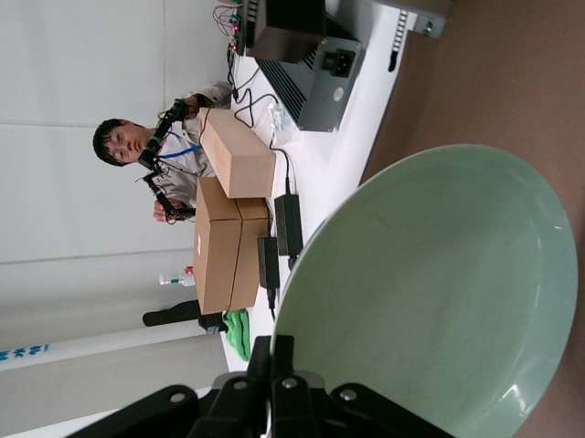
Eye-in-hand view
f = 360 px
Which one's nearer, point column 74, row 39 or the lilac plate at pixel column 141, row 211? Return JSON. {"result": null}
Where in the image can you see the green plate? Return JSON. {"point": [439, 292]}
